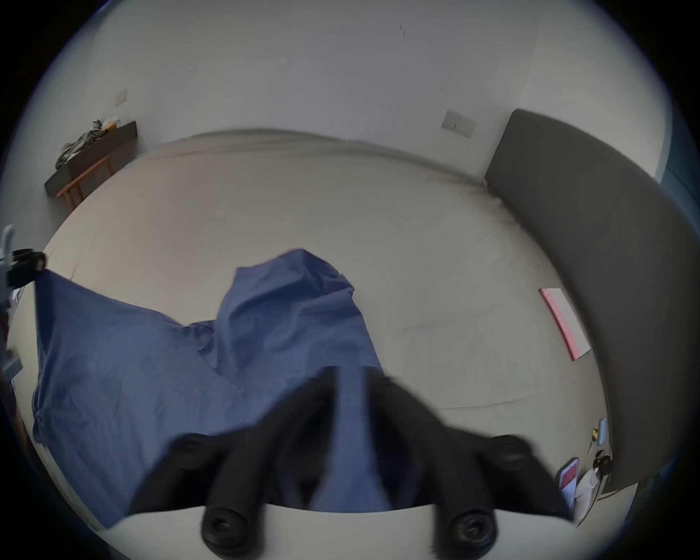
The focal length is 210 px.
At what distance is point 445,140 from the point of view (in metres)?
0.84

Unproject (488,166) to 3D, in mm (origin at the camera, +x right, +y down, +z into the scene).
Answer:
(764, -628, 874)

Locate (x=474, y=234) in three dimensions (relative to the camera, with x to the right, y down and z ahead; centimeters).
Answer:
(33.0, -12.1, 48.0)

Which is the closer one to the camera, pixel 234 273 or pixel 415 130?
pixel 234 273

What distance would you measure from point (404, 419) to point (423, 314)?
0.794 feet

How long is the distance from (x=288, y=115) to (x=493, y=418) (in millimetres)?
1263

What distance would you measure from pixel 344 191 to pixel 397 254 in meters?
0.23

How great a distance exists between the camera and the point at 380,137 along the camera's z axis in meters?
0.87

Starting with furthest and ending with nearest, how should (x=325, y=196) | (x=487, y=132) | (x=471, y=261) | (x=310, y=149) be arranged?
(x=487, y=132), (x=310, y=149), (x=325, y=196), (x=471, y=261)

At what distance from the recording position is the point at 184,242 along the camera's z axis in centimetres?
29.8

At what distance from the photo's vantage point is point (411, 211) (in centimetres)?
48.0

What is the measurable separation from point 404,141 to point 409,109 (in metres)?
0.17

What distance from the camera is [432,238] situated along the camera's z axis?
0.42 metres

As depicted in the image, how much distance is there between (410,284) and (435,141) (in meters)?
0.95

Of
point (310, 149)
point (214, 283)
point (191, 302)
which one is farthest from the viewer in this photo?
point (310, 149)

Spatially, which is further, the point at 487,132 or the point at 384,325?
the point at 487,132

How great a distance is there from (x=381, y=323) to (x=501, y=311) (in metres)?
0.25

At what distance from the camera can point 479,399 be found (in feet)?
0.69

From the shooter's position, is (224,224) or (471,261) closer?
(224,224)

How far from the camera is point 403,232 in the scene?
0.41 m

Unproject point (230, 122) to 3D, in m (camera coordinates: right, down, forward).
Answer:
(-0.640, -0.843, 0.779)

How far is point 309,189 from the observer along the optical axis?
0.47 meters

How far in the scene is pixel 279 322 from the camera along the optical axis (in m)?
0.22
